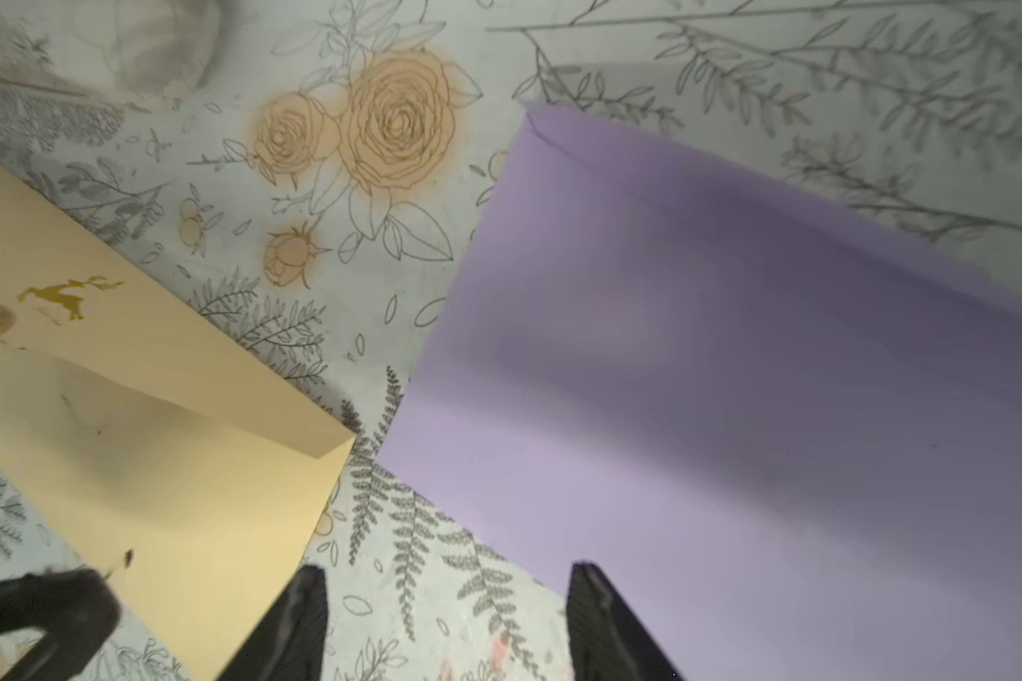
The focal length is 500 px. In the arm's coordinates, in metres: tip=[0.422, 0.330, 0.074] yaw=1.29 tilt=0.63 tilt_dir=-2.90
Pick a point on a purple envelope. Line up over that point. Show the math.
Purple envelope: at (783, 402)
Where the gripper would land: (511, 508)
Gap right in the picture ≈ 0.068 m
Gap up in the picture ≈ 0.031 m
Picture right, in the arm's axes = (cos(yaw), sin(yaw)) = (cos(1.29), sin(1.29)) = (0.277, 0.961)
Picture up, in the arm's axes = (-sin(yaw), cos(yaw)) = (-0.961, 0.277)
Move = gap right × picture right + gap up × picture up = 0.068 × (0.277, 0.961) + 0.031 × (-0.961, 0.277) = (-0.011, 0.074) m
New position = tip + move = (0.422, 0.330) + (-0.011, 0.074) = (0.411, 0.404) m
Distance to move = √((-0.011)² + 0.074²) = 0.075 m
Lined up already (within 0.02 m)? 0.075 ≥ 0.02, so no
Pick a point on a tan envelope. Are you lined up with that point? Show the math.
Tan envelope: at (142, 432)
Where the gripper would land: (511, 508)
Gap right in the picture ≈ -0.145 m
Gap up in the picture ≈ 0.011 m
Picture right, in the arm's axes = (cos(yaw), sin(yaw)) = (cos(1.29), sin(1.29)) = (0.277, 0.961)
Picture up, in the arm's axes = (-sin(yaw), cos(yaw)) = (-0.961, 0.277)
Move = gap right × picture right + gap up × picture up = -0.145 × (0.277, 0.961) + 0.011 × (-0.961, 0.277) = (-0.051, -0.136) m
New position = tip + move = (0.422, 0.330) + (-0.051, -0.136) = (0.371, 0.194) m
Distance to move = √((-0.051)² + (-0.136)²) = 0.145 m
Lined up (within 0.02 m)? 0.145 ≥ 0.02, so no
